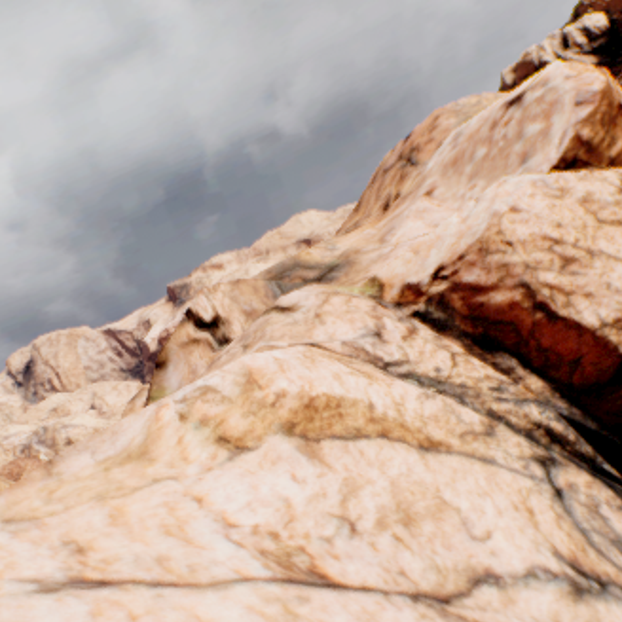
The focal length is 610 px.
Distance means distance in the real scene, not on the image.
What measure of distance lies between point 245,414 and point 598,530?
615cm

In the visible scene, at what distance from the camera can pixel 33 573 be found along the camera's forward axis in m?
5.13

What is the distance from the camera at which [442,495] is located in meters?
8.92

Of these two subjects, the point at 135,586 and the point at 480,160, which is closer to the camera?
the point at 135,586

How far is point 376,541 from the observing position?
295 inches

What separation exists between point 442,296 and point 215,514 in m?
8.27

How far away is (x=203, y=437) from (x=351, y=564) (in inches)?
113

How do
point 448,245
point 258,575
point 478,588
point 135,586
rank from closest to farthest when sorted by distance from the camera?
point 135,586 → point 258,575 → point 478,588 → point 448,245

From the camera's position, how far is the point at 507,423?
12.1m

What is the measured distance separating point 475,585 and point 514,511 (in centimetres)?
229

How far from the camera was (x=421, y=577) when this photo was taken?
722cm

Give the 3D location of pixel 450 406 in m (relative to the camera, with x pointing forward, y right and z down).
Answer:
(11.48, 2.50, 1.83)

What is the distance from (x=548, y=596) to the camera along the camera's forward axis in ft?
25.5

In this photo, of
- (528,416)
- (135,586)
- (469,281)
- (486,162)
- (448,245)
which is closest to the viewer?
(135,586)

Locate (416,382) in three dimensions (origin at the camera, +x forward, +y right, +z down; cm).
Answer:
(1205, 197, 145)

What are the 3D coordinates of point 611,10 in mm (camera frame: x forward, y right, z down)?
(85740, 34861, -34632)

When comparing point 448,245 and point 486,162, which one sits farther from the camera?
point 486,162

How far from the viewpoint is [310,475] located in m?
8.55

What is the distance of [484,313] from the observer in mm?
13563

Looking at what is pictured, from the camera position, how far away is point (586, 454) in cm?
1259

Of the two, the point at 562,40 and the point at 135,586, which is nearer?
the point at 135,586

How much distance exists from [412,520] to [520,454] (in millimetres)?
3915

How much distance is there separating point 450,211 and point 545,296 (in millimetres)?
6893
